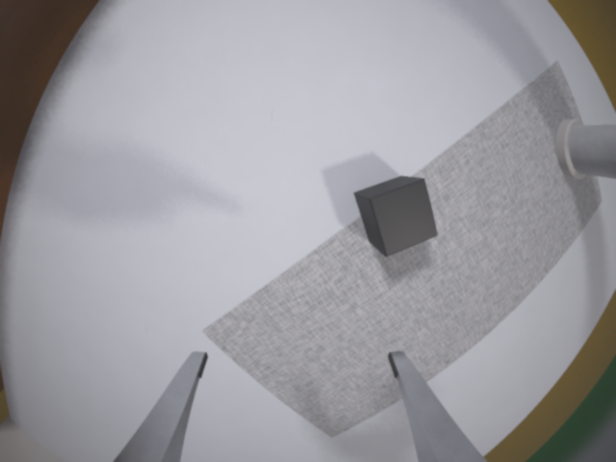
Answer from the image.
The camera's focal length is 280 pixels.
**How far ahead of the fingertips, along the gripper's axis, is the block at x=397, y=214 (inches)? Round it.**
4 in

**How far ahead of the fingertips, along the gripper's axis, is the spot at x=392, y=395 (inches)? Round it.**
5 in

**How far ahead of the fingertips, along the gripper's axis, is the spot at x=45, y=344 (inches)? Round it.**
4 in

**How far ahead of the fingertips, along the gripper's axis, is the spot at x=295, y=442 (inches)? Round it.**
4 in

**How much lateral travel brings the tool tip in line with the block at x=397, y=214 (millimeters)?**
right: 82 mm

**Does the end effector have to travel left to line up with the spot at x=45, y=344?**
yes

